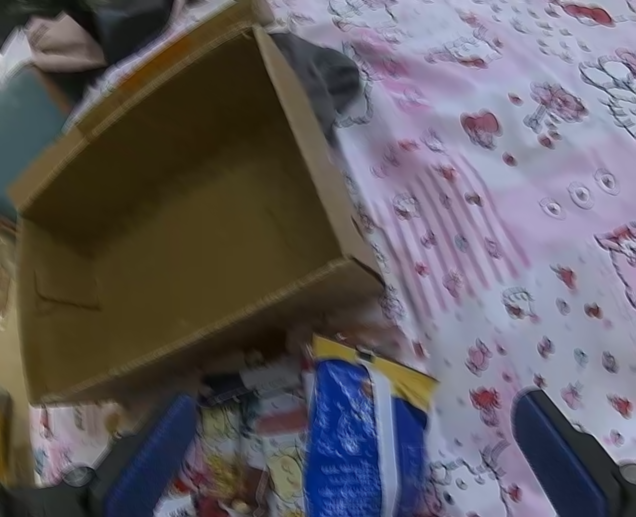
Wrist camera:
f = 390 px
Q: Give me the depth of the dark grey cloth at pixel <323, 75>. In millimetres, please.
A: About 324 mm.
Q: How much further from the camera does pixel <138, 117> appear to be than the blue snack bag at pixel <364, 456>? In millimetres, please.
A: My estimate is 105 mm.
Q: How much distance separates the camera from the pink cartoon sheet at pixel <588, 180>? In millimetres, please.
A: 201 mm.
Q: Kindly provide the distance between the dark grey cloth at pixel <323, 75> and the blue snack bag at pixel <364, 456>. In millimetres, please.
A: I get 307 mm.
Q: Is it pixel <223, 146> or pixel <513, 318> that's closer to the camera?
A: Pretty sure it's pixel <513, 318>.
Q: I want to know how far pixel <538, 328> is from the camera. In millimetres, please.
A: 186 mm or so.
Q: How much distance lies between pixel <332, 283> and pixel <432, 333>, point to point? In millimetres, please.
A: Estimated: 76 mm.
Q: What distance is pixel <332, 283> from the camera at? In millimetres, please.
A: Maybe 185 mm.
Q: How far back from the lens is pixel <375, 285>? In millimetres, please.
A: I'd say 228 mm.
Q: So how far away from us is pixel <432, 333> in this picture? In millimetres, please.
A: Close to 218 mm.
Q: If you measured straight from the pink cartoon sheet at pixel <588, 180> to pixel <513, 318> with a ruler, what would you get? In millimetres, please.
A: It comes to 108 mm.
